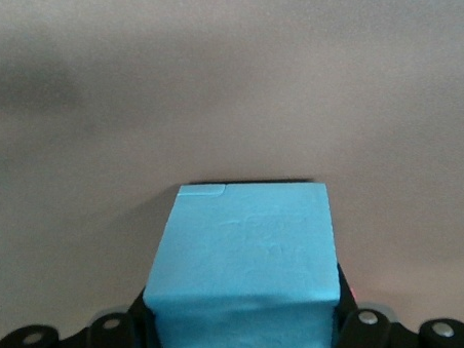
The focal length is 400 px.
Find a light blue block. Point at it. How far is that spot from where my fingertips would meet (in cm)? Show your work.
Where the fingertips would meet: pixel (250, 277), depth ≈ 16.4 cm
Light blue block: pixel (243, 291), depth ≈ 12.3 cm
Ahead = object depth - fingertip depth = 12.3 - 16.4 = -4.1 cm
Right of the fingertips ≈ 0.1 cm
Down from the fingertips ≈ -1.1 cm
Total distance = √(ahead² + right² + down²) = √((-4.1)² + 0.1² + (-1.1)²) = 4.2 cm
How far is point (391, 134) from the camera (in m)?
0.17
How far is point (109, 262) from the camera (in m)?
0.19
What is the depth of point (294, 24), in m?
0.15
